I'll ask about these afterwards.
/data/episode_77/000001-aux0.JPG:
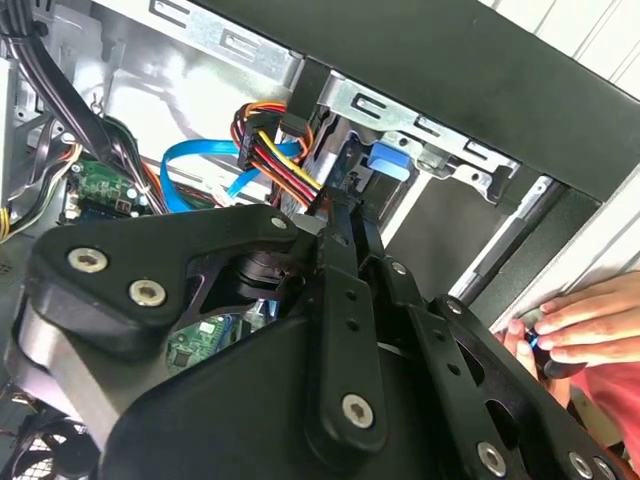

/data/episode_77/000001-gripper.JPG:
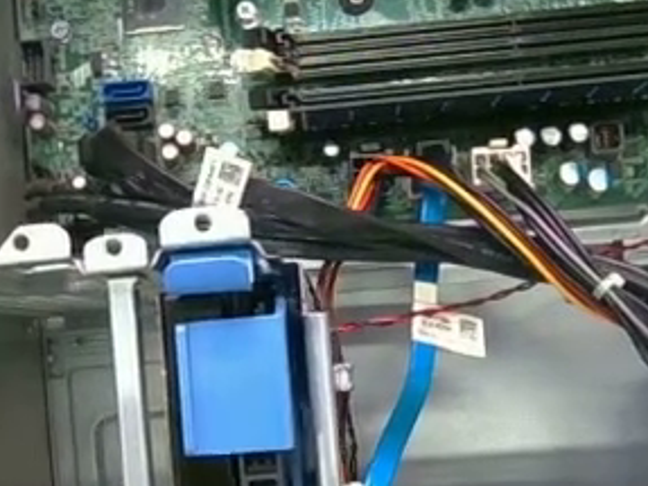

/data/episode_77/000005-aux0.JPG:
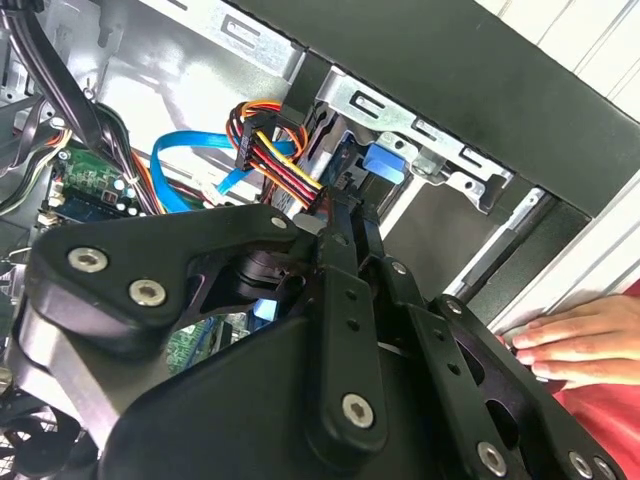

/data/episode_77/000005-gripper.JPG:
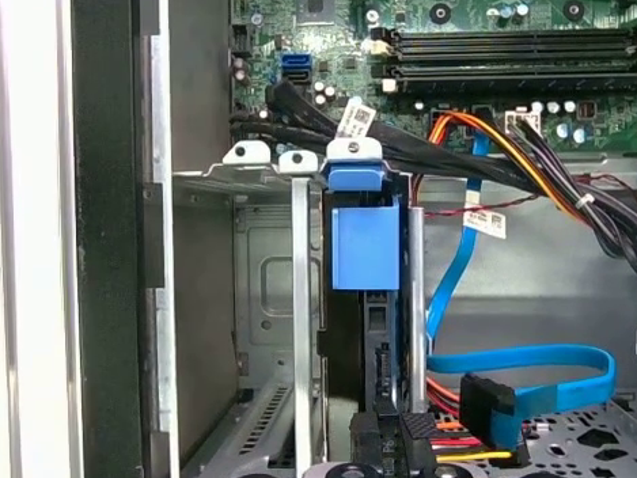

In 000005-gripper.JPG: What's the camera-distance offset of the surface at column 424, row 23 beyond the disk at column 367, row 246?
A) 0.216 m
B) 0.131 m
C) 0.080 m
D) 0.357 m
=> B)
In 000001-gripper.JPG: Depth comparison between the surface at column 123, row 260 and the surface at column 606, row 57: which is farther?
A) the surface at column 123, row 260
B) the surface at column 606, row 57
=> B)
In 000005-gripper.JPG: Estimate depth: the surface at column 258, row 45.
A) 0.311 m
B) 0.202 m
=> A)
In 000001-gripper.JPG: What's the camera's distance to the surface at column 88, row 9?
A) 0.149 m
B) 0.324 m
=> B)
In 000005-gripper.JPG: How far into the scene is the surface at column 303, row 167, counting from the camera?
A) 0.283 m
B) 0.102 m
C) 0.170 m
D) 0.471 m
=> C)
